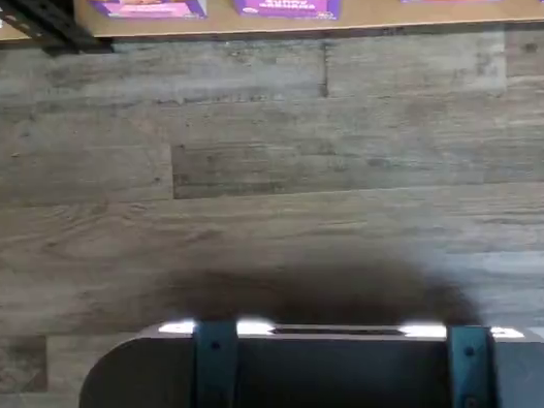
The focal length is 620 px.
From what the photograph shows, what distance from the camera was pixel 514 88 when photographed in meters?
0.911

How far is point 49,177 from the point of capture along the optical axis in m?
0.958

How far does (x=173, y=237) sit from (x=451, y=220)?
0.414 m

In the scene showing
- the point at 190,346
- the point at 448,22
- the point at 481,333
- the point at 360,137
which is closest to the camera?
the point at 481,333

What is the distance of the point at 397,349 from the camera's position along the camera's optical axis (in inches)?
22.95

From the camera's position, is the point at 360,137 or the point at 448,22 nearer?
the point at 448,22

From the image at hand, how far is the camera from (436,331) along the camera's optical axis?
0.618m

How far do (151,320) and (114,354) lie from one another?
0.332m

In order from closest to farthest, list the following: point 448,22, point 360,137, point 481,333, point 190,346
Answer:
point 481,333
point 190,346
point 448,22
point 360,137

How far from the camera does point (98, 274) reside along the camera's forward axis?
0.948m

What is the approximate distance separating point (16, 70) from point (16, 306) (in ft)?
1.170

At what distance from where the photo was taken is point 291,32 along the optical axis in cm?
93.3

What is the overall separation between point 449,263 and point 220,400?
0.464 m

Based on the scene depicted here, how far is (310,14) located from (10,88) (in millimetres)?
473

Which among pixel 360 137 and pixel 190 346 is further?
pixel 360 137

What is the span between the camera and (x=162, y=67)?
0.951 meters

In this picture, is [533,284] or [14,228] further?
[14,228]

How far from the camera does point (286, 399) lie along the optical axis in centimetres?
58.9

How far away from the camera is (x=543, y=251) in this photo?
897 mm

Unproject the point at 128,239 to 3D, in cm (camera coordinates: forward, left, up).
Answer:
(94.6, 21.6, -5.3)

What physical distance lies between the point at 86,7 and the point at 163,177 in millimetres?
259

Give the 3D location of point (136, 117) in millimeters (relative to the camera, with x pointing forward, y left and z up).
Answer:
(951, 204, 131)

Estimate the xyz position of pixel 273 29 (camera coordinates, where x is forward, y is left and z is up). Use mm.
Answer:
(875, -2, 244)
